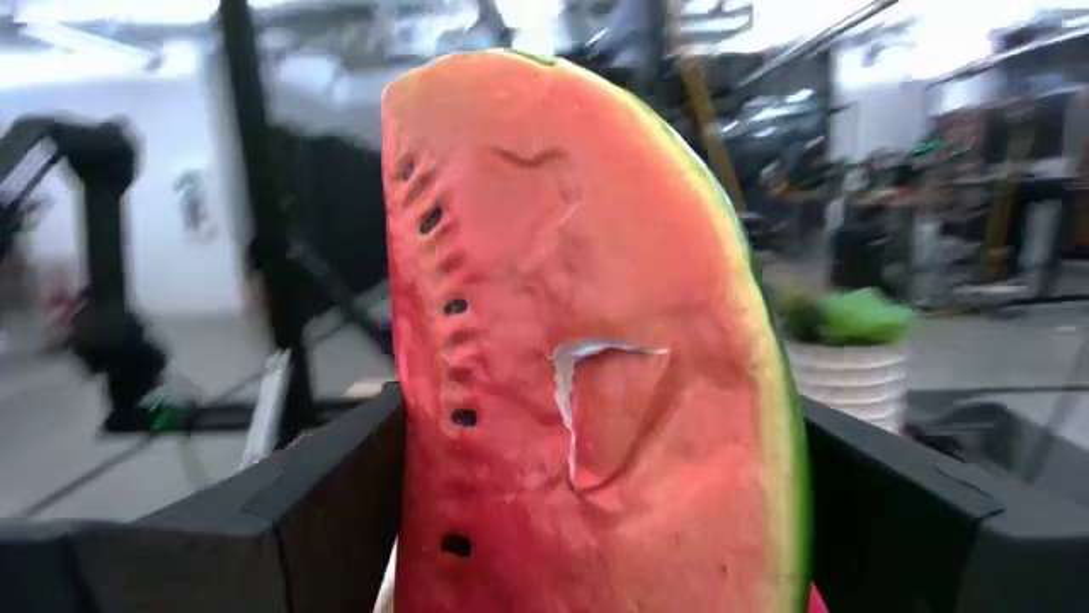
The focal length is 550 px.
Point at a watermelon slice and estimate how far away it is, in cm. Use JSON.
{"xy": [606, 494], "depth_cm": 7.8}
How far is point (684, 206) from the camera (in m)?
0.08
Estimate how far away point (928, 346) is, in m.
3.34
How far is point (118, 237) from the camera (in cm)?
71.9
